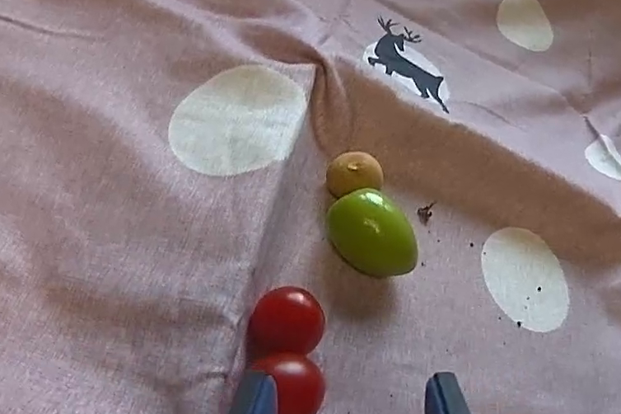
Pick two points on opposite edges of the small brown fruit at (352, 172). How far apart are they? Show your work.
Actual size ≈ 2.7 cm
Edge pixels: (326, 178), (380, 167)
Apparent size = √((380 - 326)² + (178 - 167)²) = 55 px
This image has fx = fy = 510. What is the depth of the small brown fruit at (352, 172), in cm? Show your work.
Depth = focal length × actual size / apparent size = 510 × 2.7 / 55 = 25.0 cm
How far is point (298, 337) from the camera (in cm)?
18.1
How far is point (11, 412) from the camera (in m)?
0.122
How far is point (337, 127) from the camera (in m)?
0.261
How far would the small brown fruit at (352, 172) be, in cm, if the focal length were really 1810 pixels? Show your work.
Depth = focal length × actual size / apparent size = 1810 × 2.7 / 55 = 88.9 cm
